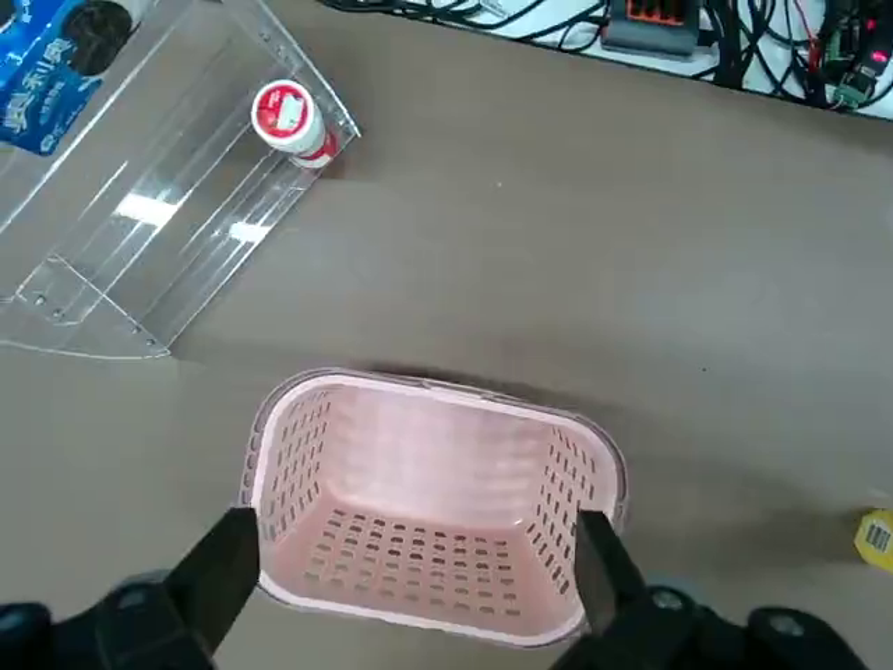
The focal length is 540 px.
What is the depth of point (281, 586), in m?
0.435
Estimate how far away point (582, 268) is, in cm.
58.6
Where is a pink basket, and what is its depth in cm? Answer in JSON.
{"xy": [416, 501], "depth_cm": 60.0}
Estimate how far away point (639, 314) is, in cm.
59.1
